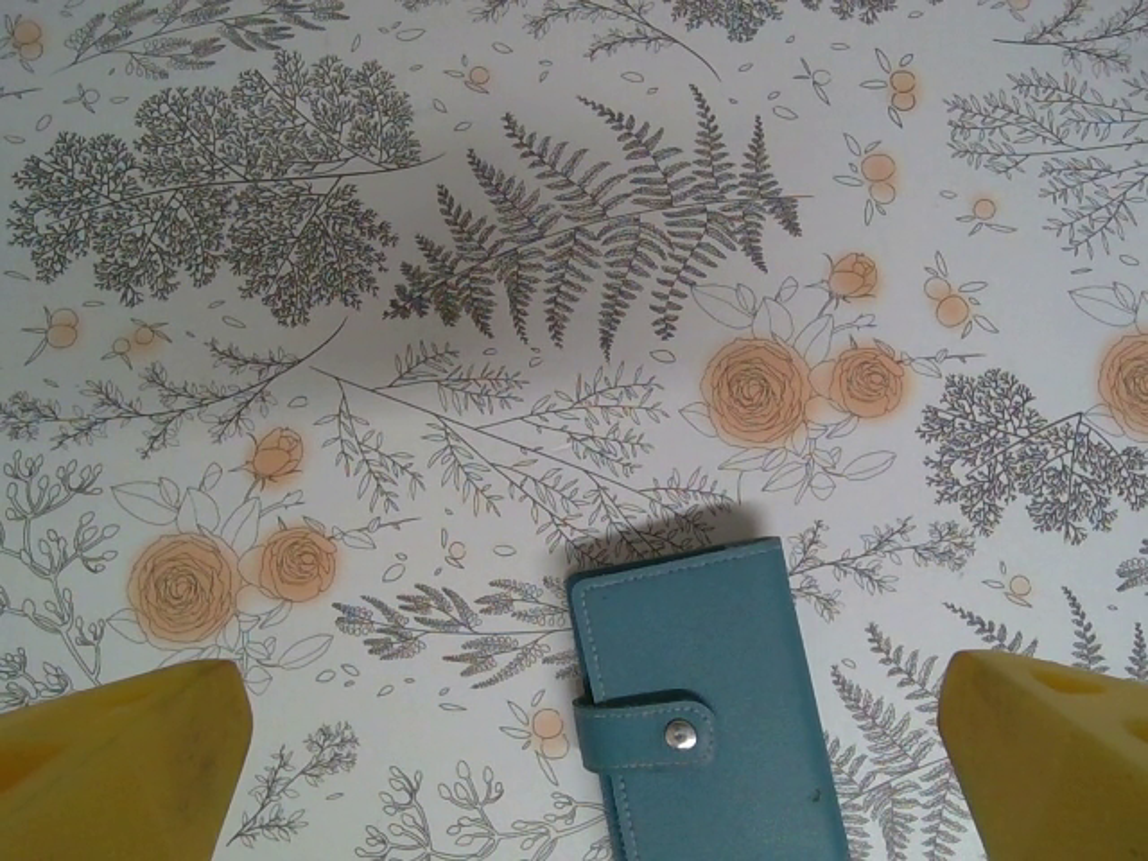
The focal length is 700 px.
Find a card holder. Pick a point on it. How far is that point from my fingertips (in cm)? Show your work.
Where the fingertips would meet: pixel (593, 687), depth ≈ 9.4 cm
Card holder: pixel (695, 716), depth ≈ 21.7 cm
Ahead = object depth - fingertip depth = 21.7 - 9.4 = 12.3 cm
Right of the fingertips ≈ 3.4 cm
Down from the fingertips ≈ 5.4 cm
Total distance = sqrt(ahead^2 + right^2 + down^2) = sqrt(12.3^2 + 3.4^2 + 5.4^2) = 13.9 cm
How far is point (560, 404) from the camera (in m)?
0.25
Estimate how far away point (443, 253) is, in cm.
26.0
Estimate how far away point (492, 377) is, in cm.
25.5
